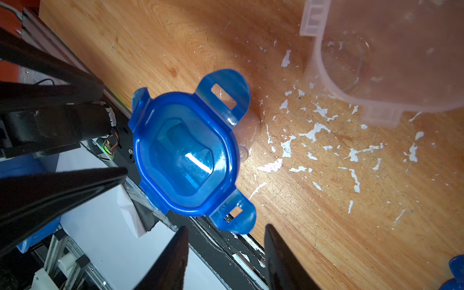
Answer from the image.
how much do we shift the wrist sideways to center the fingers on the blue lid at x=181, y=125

Looks like 3.1 cm left.

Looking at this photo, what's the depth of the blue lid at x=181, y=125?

Looks like 10.8 cm.

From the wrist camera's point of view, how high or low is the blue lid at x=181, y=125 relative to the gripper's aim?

Move 4.9 cm up.

